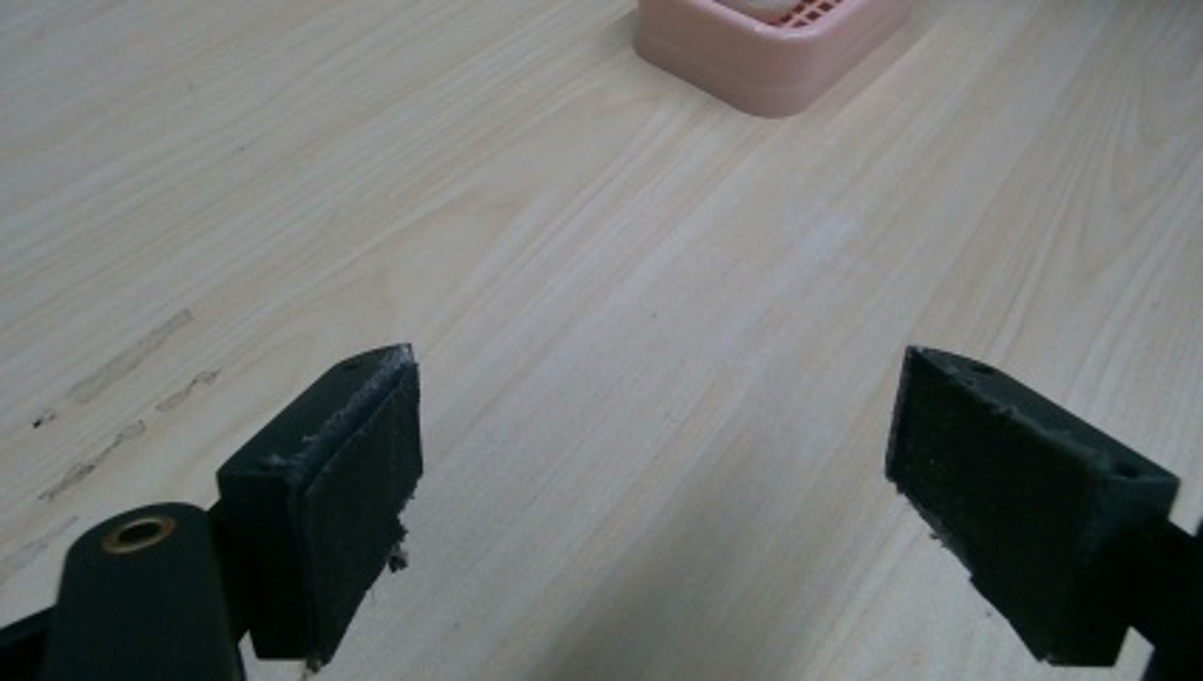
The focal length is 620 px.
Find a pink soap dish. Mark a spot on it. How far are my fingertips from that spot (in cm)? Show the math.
Where the fingertips would meet: pixel (654, 381), depth ≈ 11.4 cm
Pink soap dish: pixel (761, 58), depth ≈ 23.3 cm
Ahead = object depth - fingertip depth = 23.3 - 11.4 = 11.9 cm
Right of the fingertips ≈ 5.1 cm
Down from the fingertips ≈ -11.5 cm
Distance = sqrt(ahead^2 + right^2 + down^2) = sqrt(11.9^2 + 5.1^2 + (-11.5)^2) = 17.3 cm
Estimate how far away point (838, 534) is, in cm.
16.4
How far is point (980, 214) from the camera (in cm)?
22.3
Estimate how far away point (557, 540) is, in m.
0.163
